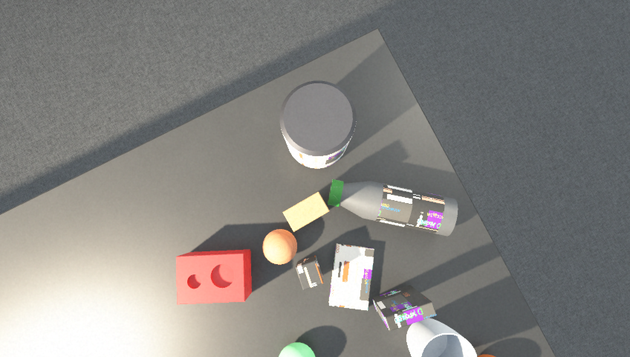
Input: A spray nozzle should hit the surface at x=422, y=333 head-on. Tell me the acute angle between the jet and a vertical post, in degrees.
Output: 88
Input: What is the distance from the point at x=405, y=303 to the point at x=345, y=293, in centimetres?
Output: 7.7
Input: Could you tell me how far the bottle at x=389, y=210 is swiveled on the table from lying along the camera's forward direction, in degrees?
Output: 79
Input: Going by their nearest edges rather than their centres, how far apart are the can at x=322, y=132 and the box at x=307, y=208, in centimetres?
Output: 3.2
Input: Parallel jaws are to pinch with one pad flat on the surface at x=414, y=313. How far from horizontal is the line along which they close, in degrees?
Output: 89
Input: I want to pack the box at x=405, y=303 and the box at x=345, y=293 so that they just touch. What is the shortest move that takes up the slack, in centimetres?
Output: 0.5
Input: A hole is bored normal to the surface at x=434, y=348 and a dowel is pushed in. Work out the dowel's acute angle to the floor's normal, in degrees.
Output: 0
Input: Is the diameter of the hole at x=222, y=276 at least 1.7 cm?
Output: Yes
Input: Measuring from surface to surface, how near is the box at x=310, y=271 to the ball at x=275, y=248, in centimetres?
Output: 0.8
